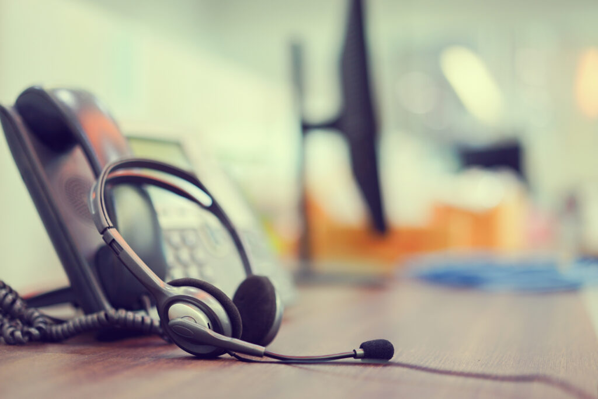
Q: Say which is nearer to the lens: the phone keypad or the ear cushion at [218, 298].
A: ear cushion
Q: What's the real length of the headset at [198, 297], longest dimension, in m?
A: 0.225
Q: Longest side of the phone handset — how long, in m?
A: 0.180
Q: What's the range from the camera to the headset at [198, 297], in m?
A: 0.545
